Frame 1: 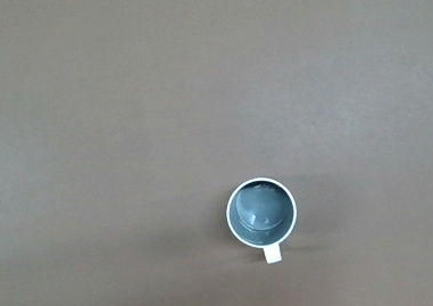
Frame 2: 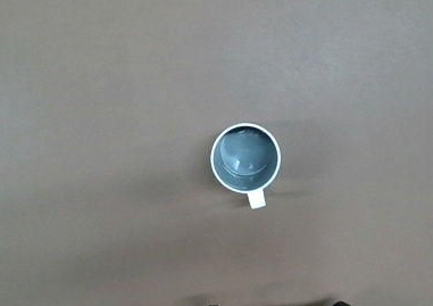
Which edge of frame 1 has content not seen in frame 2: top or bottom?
top

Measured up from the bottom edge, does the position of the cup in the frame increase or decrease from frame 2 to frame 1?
decrease

